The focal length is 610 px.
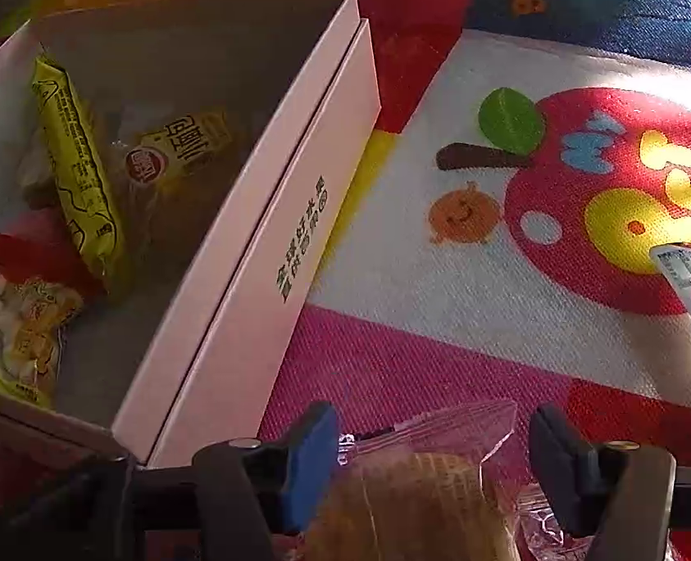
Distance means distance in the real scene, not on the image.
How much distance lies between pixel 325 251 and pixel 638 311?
4.71 inches

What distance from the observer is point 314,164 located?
0.21 metres

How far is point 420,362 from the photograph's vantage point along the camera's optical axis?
0.20m

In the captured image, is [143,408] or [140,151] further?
[140,151]

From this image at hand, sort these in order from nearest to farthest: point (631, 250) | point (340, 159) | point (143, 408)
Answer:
1. point (143, 408)
2. point (631, 250)
3. point (340, 159)

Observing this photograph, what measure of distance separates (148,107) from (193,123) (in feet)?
0.26

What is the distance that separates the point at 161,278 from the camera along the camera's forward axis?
233mm

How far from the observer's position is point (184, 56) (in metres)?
0.28

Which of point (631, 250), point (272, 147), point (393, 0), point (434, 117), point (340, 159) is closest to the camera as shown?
point (272, 147)

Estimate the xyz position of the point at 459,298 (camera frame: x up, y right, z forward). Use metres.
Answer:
(-0.006, 0.040, 0.214)

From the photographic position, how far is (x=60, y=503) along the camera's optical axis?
8.1 cm

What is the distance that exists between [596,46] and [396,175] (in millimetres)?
141

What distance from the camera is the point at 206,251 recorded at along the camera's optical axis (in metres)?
0.15

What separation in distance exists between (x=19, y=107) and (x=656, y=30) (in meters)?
0.35

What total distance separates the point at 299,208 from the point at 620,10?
0.22 metres

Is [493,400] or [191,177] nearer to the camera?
[493,400]

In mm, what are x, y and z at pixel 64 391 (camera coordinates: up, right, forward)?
(-41, -107, 211)

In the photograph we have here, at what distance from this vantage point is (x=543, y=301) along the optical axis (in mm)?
206

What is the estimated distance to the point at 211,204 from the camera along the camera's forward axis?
0.726 feet

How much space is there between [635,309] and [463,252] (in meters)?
0.07

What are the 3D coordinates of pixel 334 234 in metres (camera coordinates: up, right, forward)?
(0.018, -0.005, 0.242)

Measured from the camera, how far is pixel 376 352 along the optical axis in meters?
0.21

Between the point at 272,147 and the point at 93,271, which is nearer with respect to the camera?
the point at 272,147
